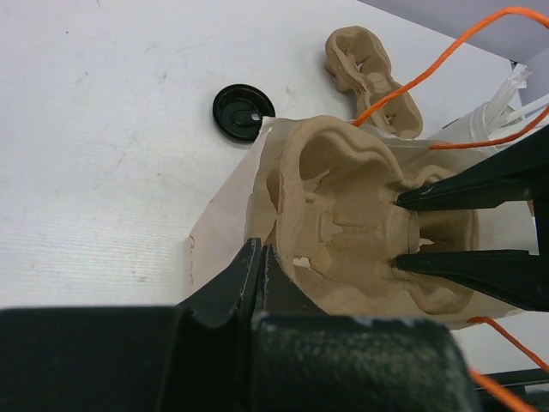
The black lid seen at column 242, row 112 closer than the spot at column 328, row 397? no
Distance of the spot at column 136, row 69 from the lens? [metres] 0.455 metres
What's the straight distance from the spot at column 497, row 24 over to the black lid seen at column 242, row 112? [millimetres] 664 millimetres
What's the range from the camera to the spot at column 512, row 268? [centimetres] 15.8 centimetres
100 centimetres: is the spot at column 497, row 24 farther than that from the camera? no
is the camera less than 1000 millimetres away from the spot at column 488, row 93 yes
